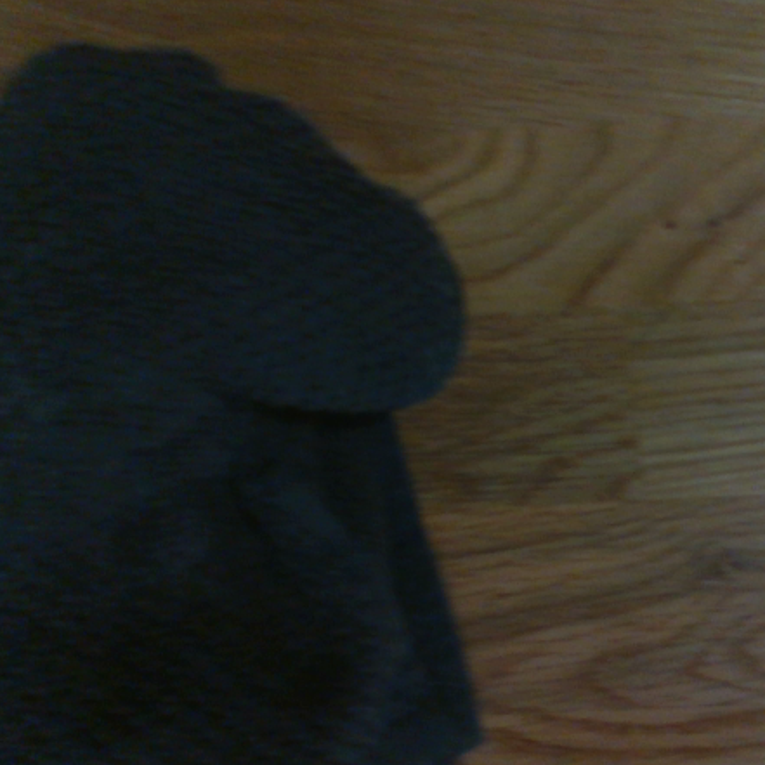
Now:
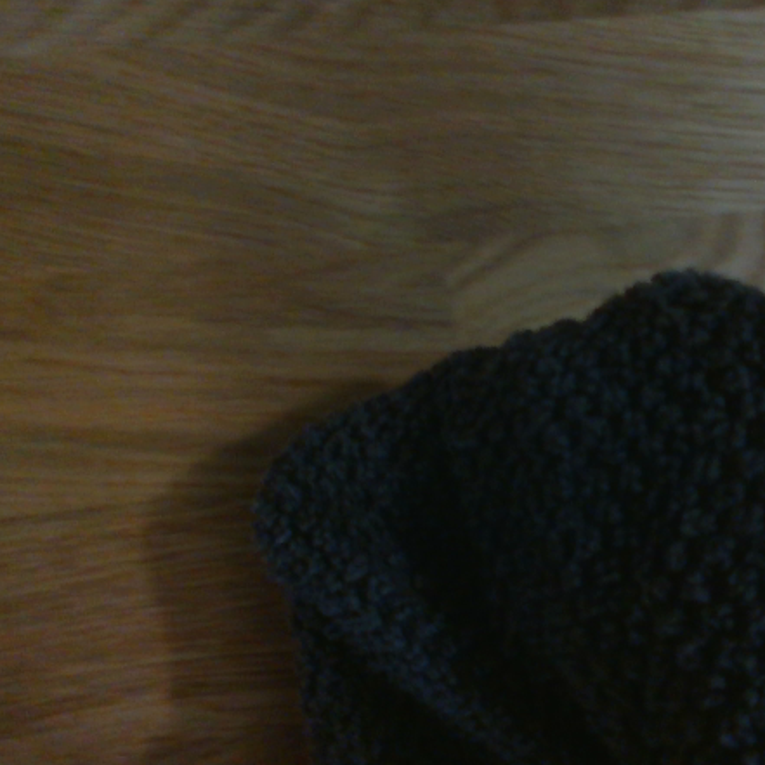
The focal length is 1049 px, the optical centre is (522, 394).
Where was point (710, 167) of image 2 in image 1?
[480, 88]
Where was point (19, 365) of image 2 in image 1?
out of view
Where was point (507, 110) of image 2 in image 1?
[301, 31]
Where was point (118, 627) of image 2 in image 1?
out of view
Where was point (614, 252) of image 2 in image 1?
[383, 158]
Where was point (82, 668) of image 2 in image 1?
out of view
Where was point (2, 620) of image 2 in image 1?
out of view
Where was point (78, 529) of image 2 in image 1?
out of view
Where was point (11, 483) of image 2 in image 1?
out of view
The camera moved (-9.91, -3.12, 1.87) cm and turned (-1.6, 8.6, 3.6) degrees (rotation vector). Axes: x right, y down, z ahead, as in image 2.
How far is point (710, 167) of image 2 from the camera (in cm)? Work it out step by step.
In image 1: (480, 88)
Lens distortion: small
With the camera's turn undone = (480, 88) rotated by (1.6, -8.6, -3.6) degrees = (298, 58)
Disparity in x = 298 - 710 = -412 px
Pixels from centre = 298 - 522 = -224 px
Depth = (focal length * move right - pixels from centre * move ahead) / disparity = (1049 * (-9.91) - (-224) * 1.87) / (-412) = (-10395.59 - (-418.88)) / (-412) = -9976.71 / (-412) = 24.2 cm
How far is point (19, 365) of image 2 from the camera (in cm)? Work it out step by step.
In image 1: out of view, so can't triangulate
Estimated depth ≈ 21.6 cm
